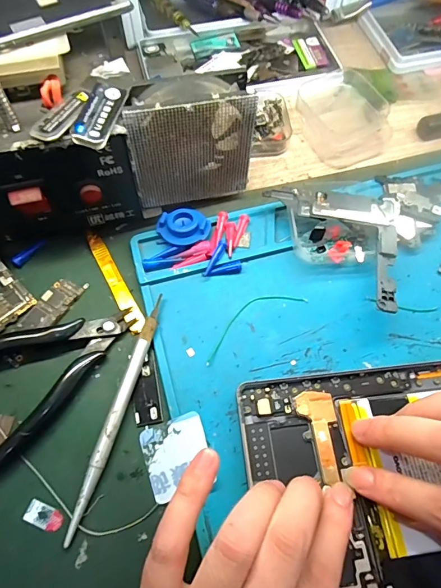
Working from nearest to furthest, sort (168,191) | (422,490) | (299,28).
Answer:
(422,490), (168,191), (299,28)

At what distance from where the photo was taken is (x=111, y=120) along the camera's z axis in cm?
21.7

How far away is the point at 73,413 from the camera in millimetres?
237

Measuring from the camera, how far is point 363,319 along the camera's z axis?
261 millimetres

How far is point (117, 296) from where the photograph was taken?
268 millimetres

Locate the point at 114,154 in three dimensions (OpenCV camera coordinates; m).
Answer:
(-0.062, -0.082, 0.231)

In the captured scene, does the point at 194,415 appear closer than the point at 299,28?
Yes

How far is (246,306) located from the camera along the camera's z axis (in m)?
0.263

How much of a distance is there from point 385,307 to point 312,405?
0.246 ft

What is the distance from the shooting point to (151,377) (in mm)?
243

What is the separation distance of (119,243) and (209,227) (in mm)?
67

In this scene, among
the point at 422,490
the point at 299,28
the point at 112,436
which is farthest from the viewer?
the point at 299,28

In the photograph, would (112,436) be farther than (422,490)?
Yes

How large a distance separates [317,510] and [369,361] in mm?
102

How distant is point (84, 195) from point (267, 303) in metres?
0.136

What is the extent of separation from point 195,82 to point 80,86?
67mm

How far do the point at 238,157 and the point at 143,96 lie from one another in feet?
0.235

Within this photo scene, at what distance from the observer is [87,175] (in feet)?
0.780

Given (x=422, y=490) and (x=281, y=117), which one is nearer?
(x=422, y=490)

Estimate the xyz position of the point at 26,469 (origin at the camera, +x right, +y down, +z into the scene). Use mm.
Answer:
(-108, 98, 220)

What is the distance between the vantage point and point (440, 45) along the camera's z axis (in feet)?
1.238

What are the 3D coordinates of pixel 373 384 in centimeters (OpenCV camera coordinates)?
(9.2, 5.4, 23.7)

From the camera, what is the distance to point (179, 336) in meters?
0.254
